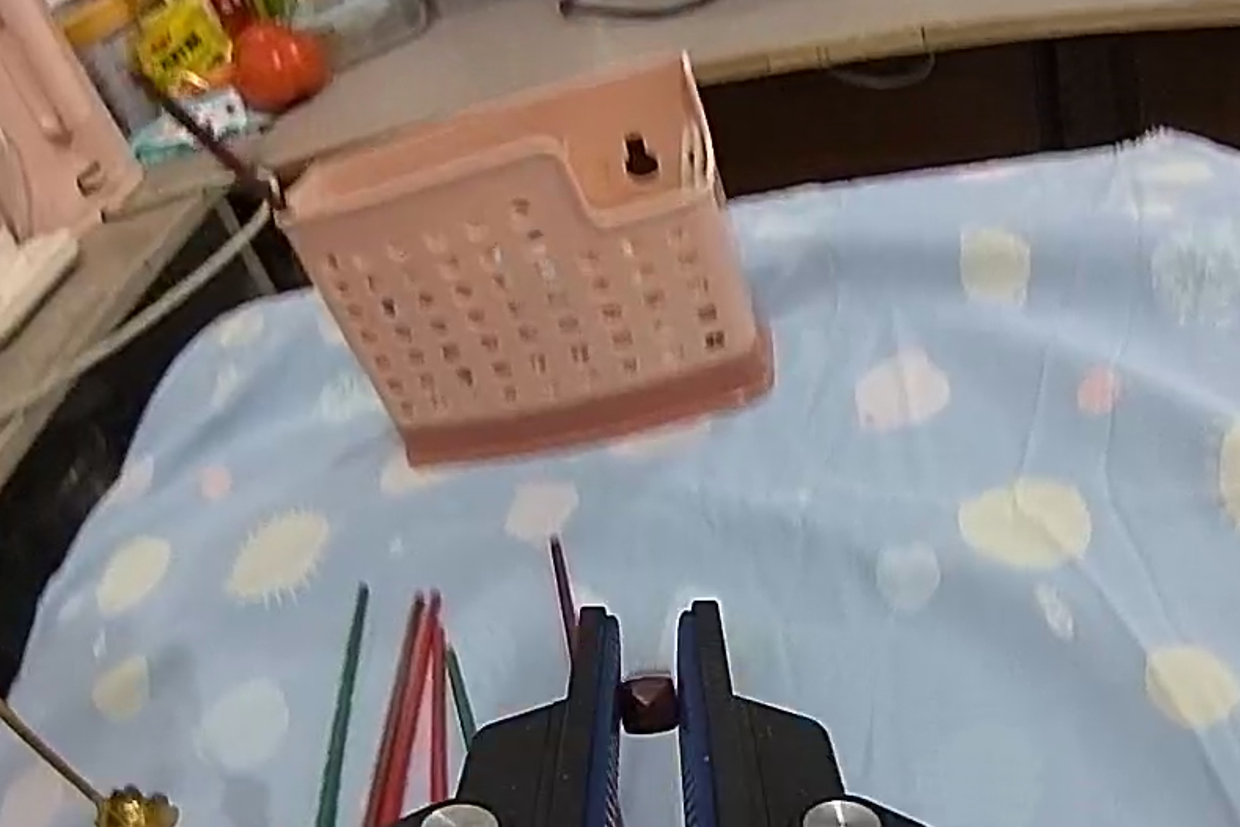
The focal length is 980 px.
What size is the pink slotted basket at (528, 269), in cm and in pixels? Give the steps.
Actual size ~ 16.1 cm
Opposite edges: (476, 110), (572, 445)
Size in the image = sqrt((572 - 476)**2 + (445 - 110)**2) = 348 px
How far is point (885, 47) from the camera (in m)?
0.66
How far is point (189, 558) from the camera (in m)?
0.47
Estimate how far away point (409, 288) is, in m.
0.41
